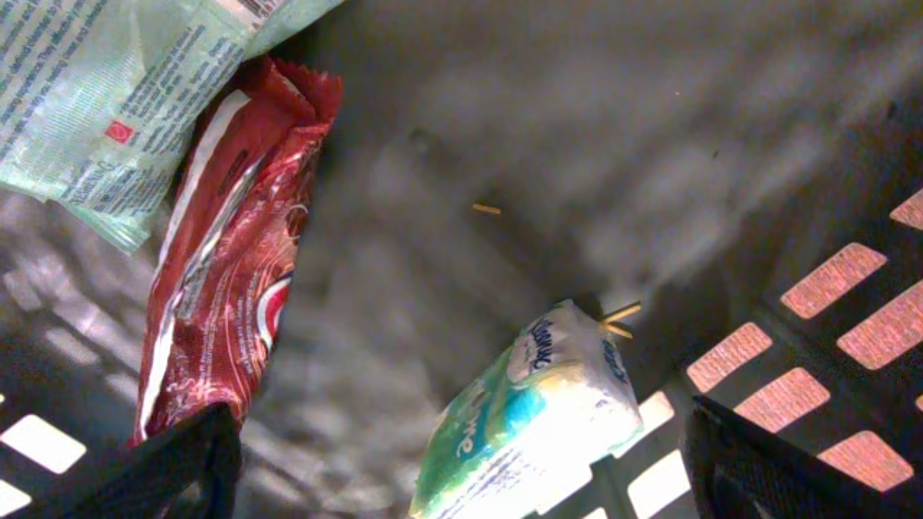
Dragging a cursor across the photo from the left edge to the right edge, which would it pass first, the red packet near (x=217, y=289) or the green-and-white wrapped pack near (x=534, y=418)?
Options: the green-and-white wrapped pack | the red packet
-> the red packet
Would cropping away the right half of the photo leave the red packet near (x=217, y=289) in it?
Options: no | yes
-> yes
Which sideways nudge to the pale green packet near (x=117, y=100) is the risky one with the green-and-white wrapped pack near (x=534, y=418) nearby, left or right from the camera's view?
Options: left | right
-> right
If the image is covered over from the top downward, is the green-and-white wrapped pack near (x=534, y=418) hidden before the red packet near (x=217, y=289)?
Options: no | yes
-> no
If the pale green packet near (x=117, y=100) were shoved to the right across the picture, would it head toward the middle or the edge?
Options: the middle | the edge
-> the middle
